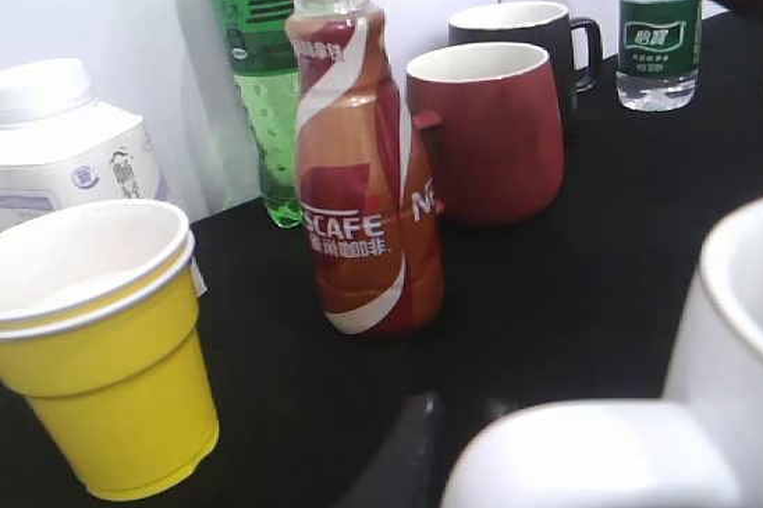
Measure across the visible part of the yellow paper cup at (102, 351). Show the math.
Physical span ≈ 10.2 cm
Endpoints: (82, 205), (123, 502)
Span in the image = √((123 - 82)² + (502 - 205)²) = 300 px
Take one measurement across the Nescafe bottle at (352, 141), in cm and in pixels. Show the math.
Physical span ≈ 4.2 cm
Endpoints: (296, 152), (402, 132)
Span in the image = √((402 - 296)² + (152 - 132)²) = 108 px
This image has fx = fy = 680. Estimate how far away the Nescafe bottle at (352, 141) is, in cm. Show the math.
Distance = focal length · physical span / span in the image = 680 · 4.2 / 108 = 26.4 cm
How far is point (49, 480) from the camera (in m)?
0.242
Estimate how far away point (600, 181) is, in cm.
40.5
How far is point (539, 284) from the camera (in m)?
0.316
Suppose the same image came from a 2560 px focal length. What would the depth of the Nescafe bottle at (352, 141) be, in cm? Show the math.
Distance = focal length · physical span / span in the image = 2560 · 4.2 / 108 = 99.6 cm
